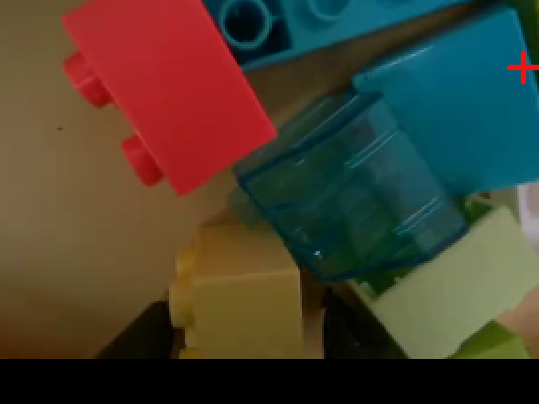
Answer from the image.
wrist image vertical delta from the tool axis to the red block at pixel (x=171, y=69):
Up 0.06 m
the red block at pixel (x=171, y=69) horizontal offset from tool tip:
Left 0.01 m
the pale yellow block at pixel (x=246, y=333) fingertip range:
0.03 m
